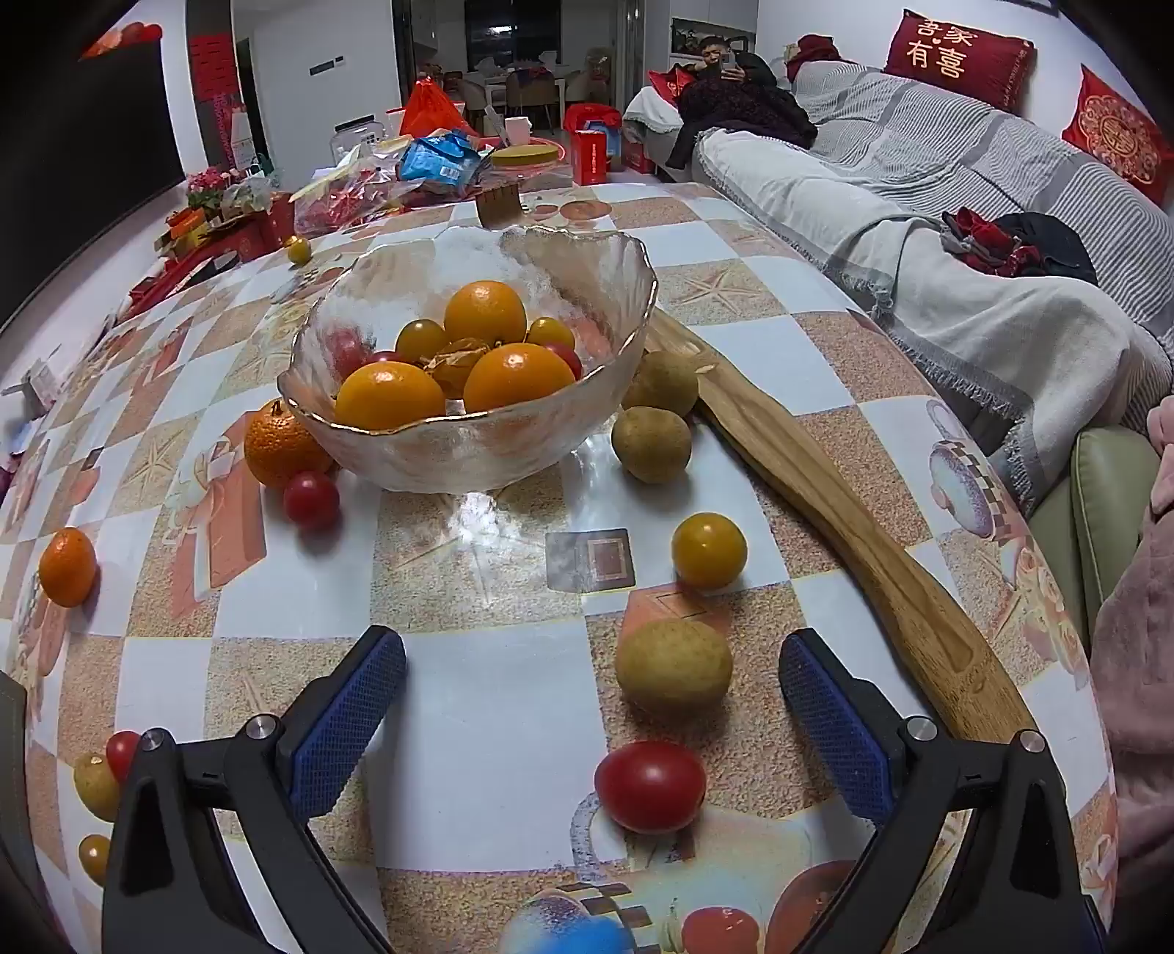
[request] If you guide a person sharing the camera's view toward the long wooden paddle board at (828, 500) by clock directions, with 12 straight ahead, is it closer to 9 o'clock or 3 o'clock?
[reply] 3 o'clock.
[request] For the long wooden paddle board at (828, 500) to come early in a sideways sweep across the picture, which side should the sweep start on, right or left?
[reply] Right.
